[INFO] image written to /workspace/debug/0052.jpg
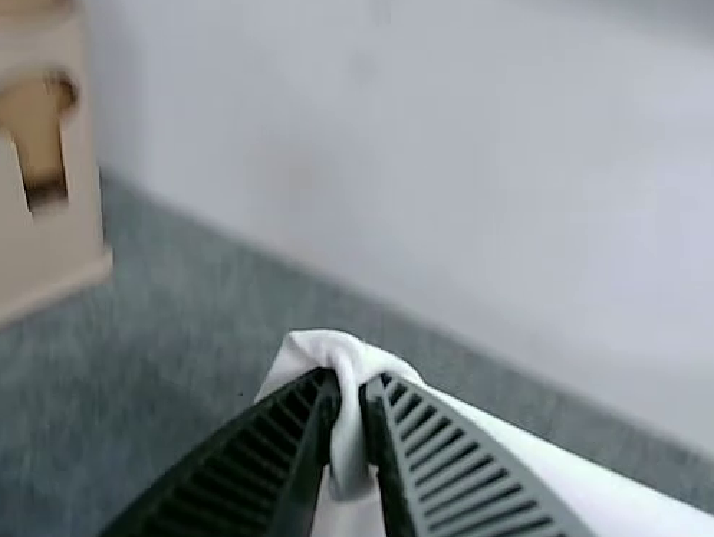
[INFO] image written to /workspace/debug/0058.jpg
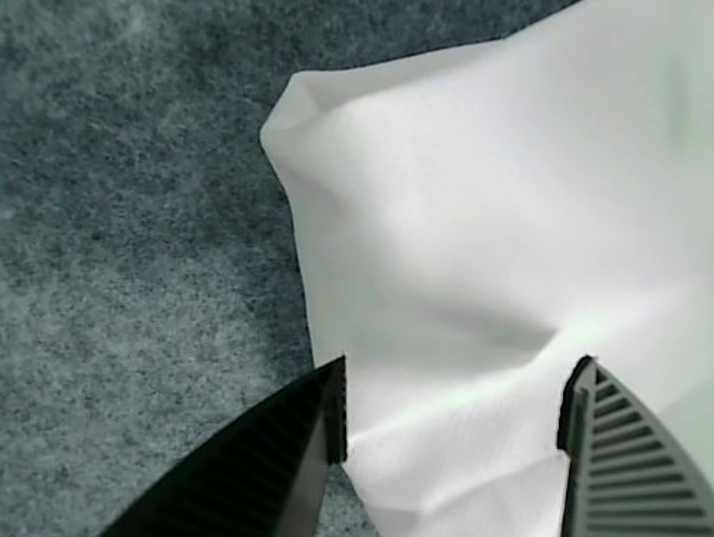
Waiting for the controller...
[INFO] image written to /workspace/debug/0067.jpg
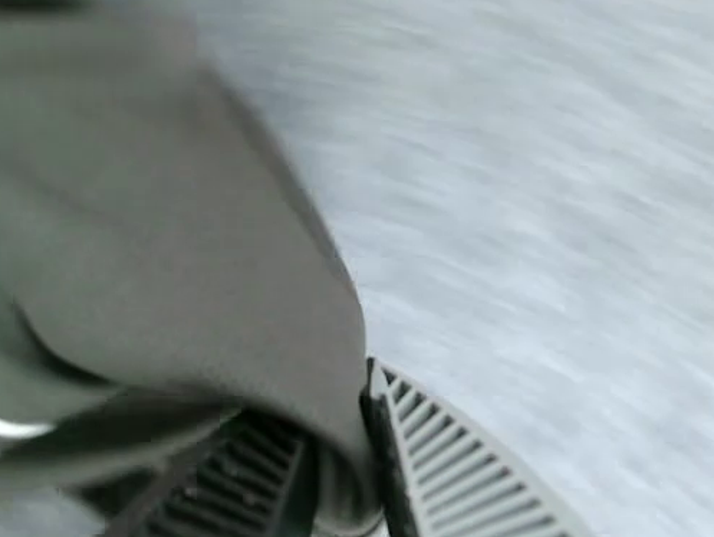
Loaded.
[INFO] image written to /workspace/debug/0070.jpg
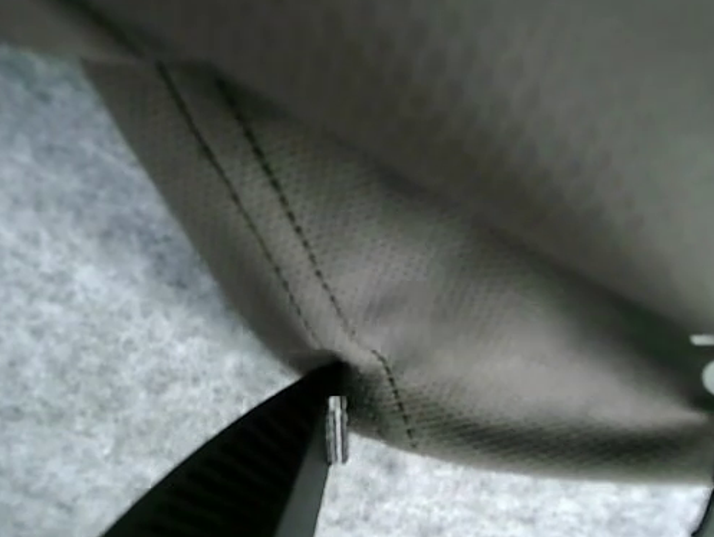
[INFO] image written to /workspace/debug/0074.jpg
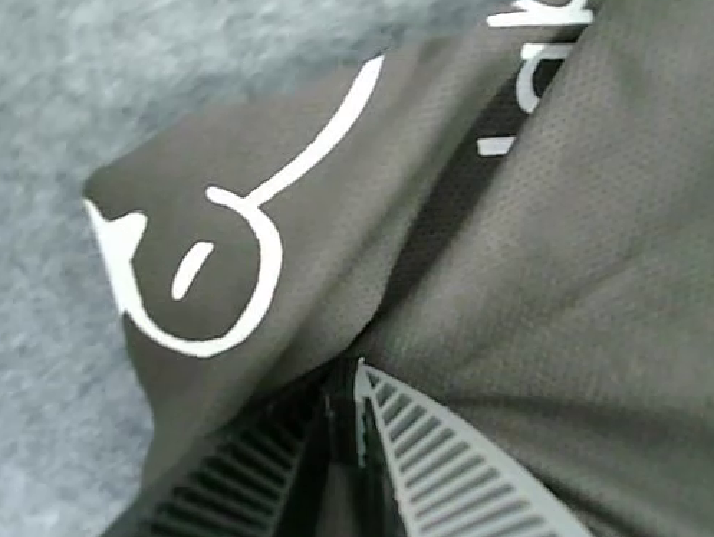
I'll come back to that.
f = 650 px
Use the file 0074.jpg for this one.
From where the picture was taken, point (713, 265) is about 12.6 centimeters away.
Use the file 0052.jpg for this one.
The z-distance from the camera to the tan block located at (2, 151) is 26.8 centimeters.
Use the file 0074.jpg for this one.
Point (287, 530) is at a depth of 9.8 centimeters.
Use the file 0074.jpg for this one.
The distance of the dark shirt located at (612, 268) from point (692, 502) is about 5.1 centimeters.
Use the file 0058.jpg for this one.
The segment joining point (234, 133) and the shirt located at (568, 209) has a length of 8.3 centimeters.
